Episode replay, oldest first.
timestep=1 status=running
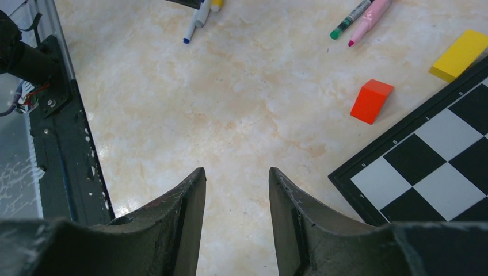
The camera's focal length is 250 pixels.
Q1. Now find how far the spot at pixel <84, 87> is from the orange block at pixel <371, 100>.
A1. They're about 18.6 inches apart.

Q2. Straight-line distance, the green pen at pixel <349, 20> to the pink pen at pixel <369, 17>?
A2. ~1.0 inches

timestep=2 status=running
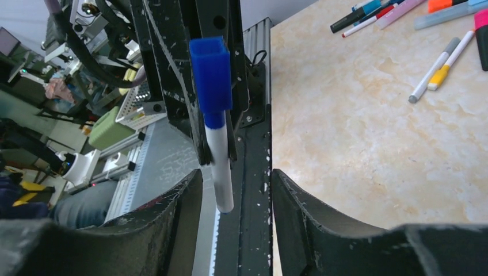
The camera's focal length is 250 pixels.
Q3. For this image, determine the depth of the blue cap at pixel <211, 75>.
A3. About 3.2 inches.

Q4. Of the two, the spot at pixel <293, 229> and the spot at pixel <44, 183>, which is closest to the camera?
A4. The spot at pixel <293, 229>, it seems.

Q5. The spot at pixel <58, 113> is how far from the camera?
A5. About 122.2 inches.

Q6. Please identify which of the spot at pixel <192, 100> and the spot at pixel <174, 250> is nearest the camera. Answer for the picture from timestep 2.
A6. The closer one is the spot at pixel <174, 250>.

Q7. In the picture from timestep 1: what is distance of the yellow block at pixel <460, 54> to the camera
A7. The depth is 9.4 inches.

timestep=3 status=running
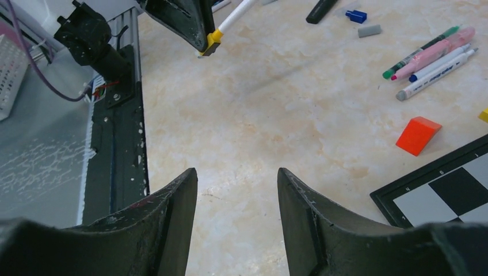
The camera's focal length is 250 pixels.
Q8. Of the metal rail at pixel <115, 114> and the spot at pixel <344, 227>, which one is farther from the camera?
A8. The metal rail at pixel <115, 114>, by depth.

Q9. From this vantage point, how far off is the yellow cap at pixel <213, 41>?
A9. 10.2 inches or so.

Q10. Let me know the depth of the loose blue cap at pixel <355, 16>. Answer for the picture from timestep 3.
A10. 15.7 inches from the camera.

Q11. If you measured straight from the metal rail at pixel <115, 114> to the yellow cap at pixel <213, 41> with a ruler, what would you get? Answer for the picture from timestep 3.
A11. About 13.1 inches.

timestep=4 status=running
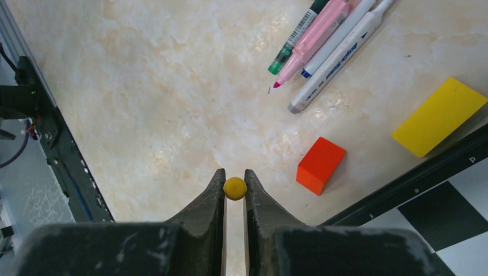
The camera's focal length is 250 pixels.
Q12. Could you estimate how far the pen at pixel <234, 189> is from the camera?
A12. That's 4.3 inches.

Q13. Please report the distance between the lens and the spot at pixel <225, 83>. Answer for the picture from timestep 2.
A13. That's 3.3 inches.

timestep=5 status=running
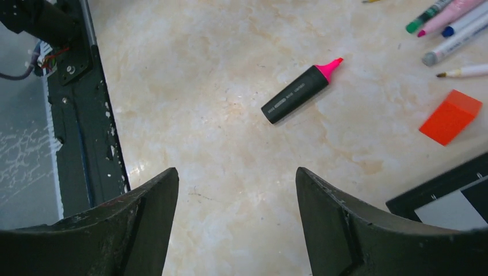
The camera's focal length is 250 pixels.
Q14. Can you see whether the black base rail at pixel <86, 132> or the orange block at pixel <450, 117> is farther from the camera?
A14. The farther one is the black base rail.

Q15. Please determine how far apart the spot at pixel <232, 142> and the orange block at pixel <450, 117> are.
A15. Approximately 8.2 inches.

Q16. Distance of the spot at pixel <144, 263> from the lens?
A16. Roughly 3.7 inches.

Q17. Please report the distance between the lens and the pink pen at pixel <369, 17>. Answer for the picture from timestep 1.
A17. Close to 11.0 inches.

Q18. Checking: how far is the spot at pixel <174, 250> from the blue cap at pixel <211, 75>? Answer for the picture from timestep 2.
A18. Close to 2.4 inches.

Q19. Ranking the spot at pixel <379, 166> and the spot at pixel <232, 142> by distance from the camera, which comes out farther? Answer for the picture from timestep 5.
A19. I'd go with the spot at pixel <232, 142>.

